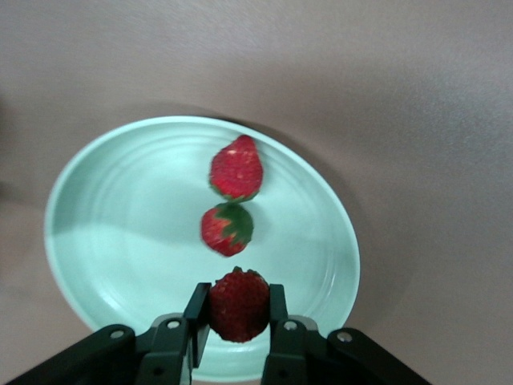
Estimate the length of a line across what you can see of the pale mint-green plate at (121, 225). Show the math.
Actual size ≈ 18.6 cm
Edges: (46, 223), (352, 227)
Apparent size = √((352 − 46)² + (227 − 223)²) = 306 px
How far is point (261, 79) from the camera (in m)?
0.17
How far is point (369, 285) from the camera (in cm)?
22.1
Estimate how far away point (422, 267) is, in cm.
21.1
